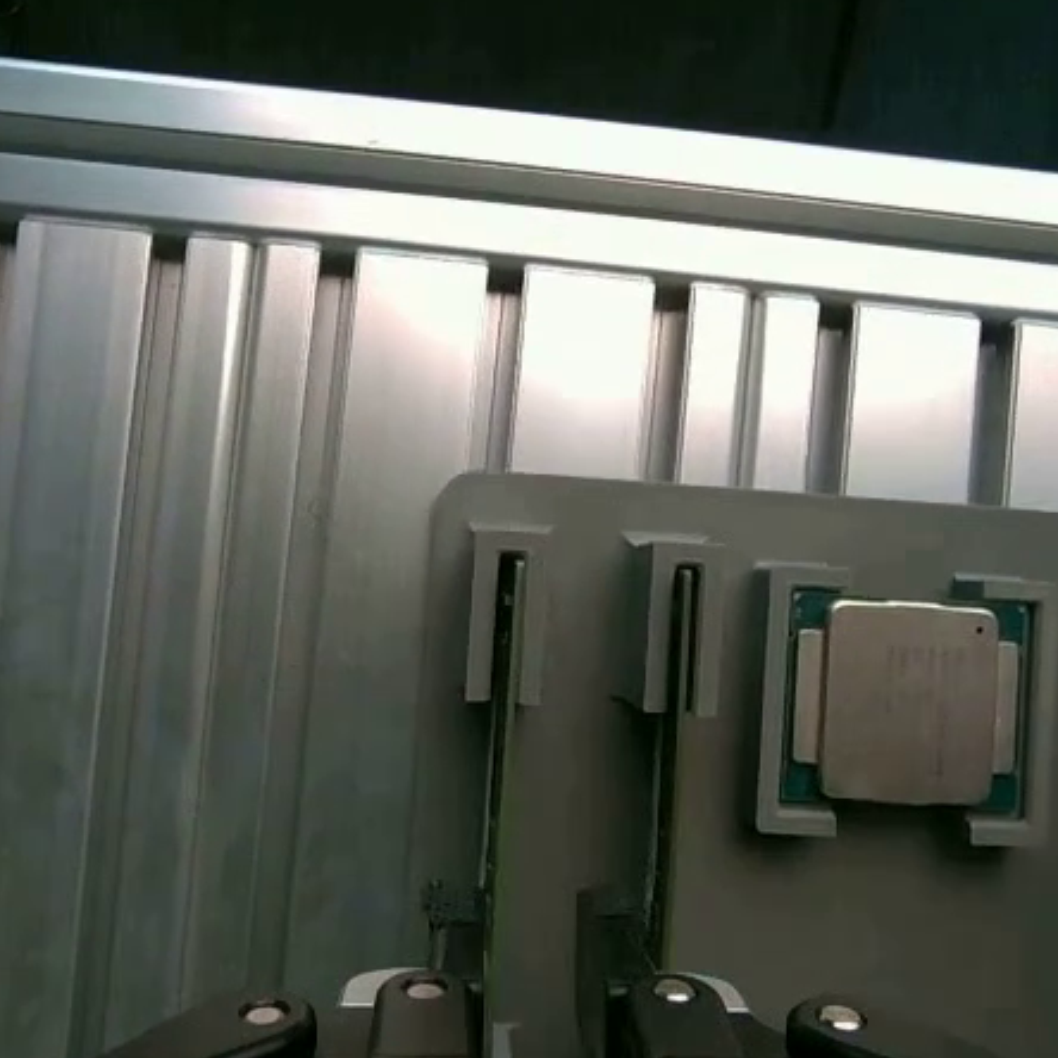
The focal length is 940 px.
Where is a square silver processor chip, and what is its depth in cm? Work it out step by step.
Location: (911, 668)
Opposite edges: (904, 804), (915, 604)
Size in the image = sqrt((915 - 904)**2 + (804 - 604)**2) = 200 px
Actual size ~ 4.3 cm
Depth = focal length * actual size / size in the image = 940 * 4.3 / 200 = 20.2 cm
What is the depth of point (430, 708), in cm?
21.6
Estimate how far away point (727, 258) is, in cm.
22.6
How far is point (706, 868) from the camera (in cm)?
21.0
